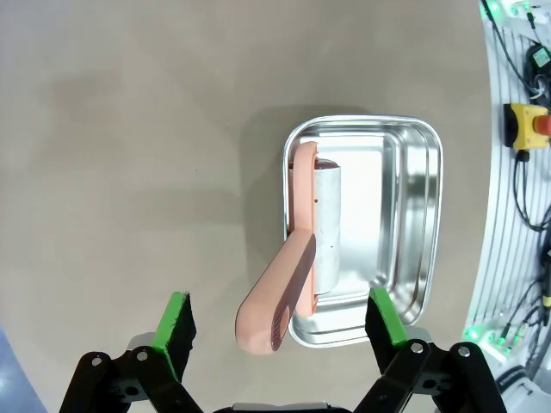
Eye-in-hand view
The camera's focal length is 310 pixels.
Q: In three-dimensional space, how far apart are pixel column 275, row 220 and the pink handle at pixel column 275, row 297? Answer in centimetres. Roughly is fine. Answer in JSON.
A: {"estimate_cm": 14}
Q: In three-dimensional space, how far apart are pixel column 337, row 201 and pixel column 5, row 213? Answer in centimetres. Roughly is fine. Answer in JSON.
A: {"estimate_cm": 32}
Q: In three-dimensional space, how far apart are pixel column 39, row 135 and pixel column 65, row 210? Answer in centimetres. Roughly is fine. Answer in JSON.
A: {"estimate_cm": 8}
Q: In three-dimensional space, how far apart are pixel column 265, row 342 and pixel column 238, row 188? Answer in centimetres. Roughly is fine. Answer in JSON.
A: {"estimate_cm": 16}
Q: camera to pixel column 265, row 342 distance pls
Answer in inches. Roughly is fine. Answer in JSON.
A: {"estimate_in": 5}
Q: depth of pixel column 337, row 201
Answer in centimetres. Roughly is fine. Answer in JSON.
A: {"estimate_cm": 23}
